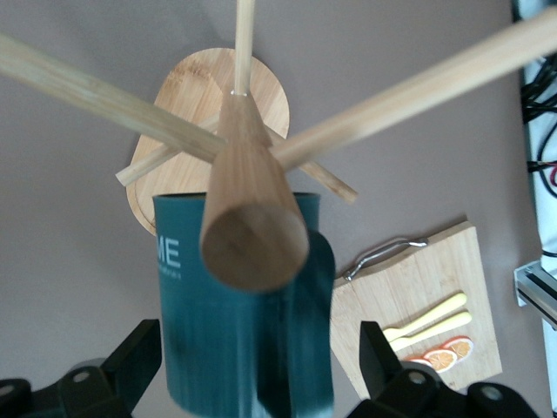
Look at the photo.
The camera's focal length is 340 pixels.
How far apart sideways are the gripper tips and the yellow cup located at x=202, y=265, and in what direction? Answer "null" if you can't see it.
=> null
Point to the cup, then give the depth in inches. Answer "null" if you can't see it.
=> x=236, y=322, 4.5 in
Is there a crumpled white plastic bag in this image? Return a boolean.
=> False
